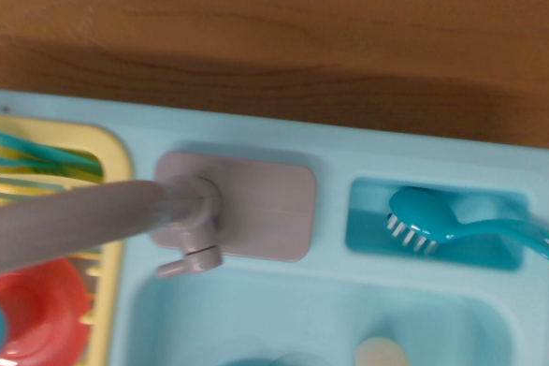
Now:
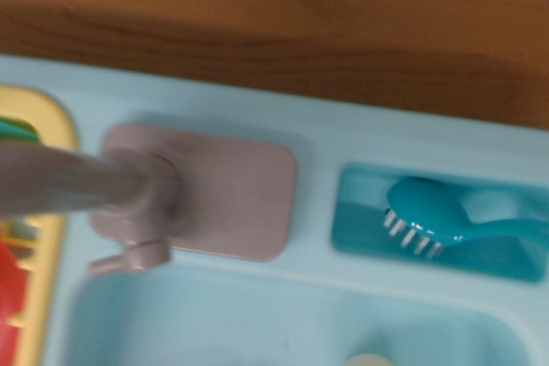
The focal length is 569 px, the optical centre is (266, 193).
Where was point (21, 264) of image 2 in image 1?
[87, 271]
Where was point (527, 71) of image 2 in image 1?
[502, 90]
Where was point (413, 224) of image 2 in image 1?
[412, 226]
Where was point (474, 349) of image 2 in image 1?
[466, 330]
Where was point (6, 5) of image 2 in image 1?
[46, 45]
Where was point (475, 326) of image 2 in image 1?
[466, 310]
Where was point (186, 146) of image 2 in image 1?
[226, 169]
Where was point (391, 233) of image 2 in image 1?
[394, 234]
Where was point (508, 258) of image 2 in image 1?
[491, 252]
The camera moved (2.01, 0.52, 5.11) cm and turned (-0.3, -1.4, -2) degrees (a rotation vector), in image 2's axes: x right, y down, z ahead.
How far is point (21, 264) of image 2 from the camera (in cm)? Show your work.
In image 1: (87, 271)
Lens distortion: small
With the camera's turn undone = (87, 271) rotated by (0.3, 1.4, 2) degrees = (100, 261)
Disparity in x = 100 - 21 = 79 px
Pixels from centre = 100 - 266 = -166 px
Depth = (focal length · move right - pixels from centre · move ahead) / disparity = (569 · 2.01 - (-166) · 5.11) / 79 = (1143.69 - (-848.26)) / 79 = 1991.95 / 79 = 25.2 cm
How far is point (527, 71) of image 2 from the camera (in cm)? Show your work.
In image 1: (502, 90)
Lens distortion: small
With the camera's turn undone = (502, 90) rotated by (0.3, 1.4, 2) degrees = (522, 94)
Disparity in y = 94 - 71 = 23 px
Pixels from centre = 94 - 193 = -99 px
Depth = (focal length · move down - pixels from centre · move ahead) / disparity = (569 · 0.52 - (-99) · 5.11) / 23 = (295.88 - (-505.89)) / 23 = 801.77 / 23 = 34.9 cm
